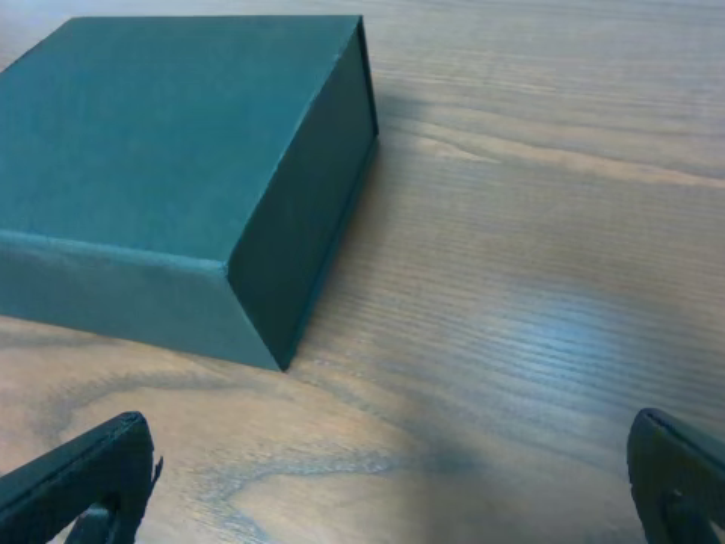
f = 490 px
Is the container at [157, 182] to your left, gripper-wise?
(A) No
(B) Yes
(B) Yes
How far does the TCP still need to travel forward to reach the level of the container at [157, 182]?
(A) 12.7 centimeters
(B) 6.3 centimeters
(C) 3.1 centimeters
(A) 12.7 centimeters
